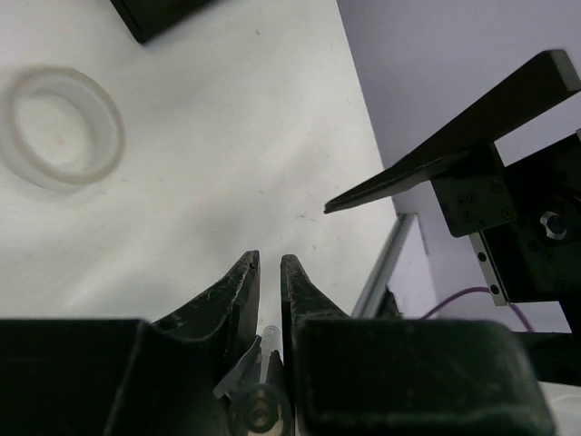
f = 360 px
The distance from the camera to the spot at pixel <483, 105> is 15 cm.
The camera sees the spot at pixel <165, 325> at a depth of 7 cm.
The spot at pixel <62, 126> lies at roughly 16 cm from the camera.
The straight-line distance between the spot at pixel <143, 222> and the spot at pixel <146, 282> is 3 cm.
In camera coordinates, the spot at pixel <143, 222> has a depth of 19 cm.
The depth of the spot at pixel <146, 282> is 19 cm.
The straight-line distance between the spot at pixel <483, 105> and the spot at pixel <62, 126> is 19 cm.
